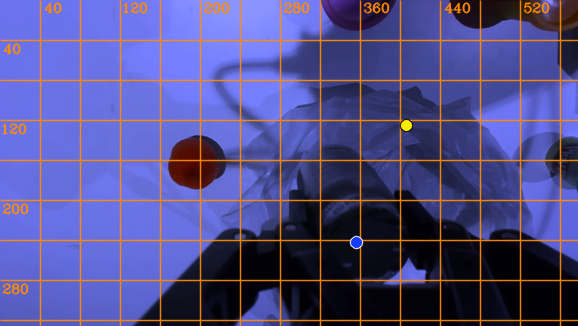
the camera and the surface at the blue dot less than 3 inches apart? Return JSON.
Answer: {"value": false}
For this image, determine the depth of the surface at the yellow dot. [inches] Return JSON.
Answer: {"value_in": 9.9}
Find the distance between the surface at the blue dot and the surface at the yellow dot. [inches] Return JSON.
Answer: {"value_in": 5.6}
